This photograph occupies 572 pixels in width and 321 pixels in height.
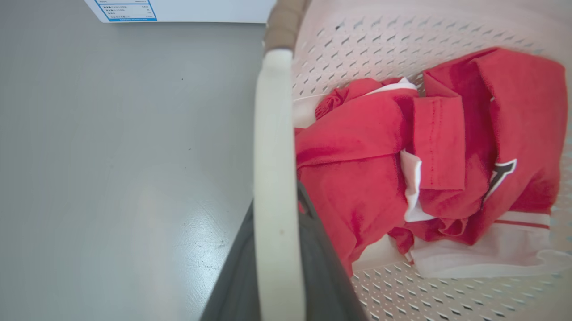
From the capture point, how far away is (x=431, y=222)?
192 mm

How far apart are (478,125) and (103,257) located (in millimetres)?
339

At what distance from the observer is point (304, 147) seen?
0.453ft

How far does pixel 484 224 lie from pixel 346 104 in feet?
0.527

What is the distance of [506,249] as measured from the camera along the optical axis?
0.180 m

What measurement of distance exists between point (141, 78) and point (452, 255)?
34.6 centimetres

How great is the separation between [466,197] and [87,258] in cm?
32.6

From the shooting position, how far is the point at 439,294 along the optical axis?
181 mm

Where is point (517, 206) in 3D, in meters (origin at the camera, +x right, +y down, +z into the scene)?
(0.205, 0.044, 0.179)

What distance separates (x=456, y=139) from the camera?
14.8 cm

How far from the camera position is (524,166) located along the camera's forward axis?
157 millimetres

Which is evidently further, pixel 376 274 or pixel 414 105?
pixel 376 274

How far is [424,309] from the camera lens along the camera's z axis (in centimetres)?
17.1

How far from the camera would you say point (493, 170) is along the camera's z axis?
165mm

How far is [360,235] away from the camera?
14.0cm

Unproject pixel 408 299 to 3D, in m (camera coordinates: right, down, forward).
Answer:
(0.108, 0.126, 0.182)

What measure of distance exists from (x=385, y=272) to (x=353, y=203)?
125 mm

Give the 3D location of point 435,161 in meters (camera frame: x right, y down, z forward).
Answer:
(0.106, 0.004, 0.147)

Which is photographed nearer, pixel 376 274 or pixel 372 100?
pixel 372 100

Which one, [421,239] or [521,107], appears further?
[421,239]

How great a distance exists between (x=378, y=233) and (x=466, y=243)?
0.114 meters
